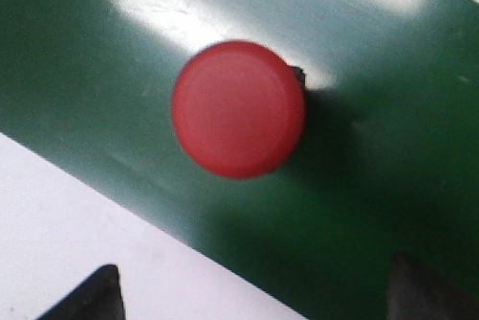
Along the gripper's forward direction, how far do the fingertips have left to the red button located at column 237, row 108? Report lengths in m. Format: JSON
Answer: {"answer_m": 0.009}
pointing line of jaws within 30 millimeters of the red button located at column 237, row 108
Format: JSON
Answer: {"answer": false}
